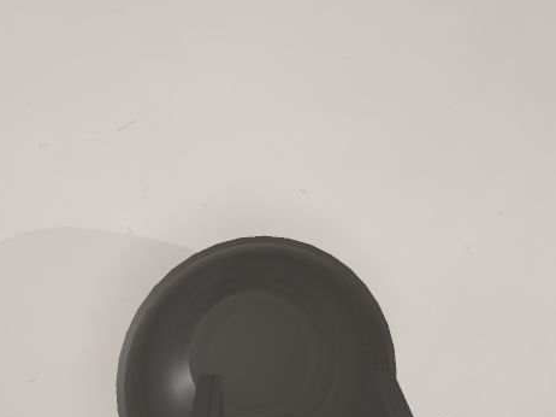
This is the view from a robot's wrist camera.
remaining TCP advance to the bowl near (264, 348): 7.0cm
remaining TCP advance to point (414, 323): 8.8cm
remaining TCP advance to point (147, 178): 10.3cm
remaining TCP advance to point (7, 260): 7.7cm
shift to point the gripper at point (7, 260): 12.9cm to the left, 1.0cm up
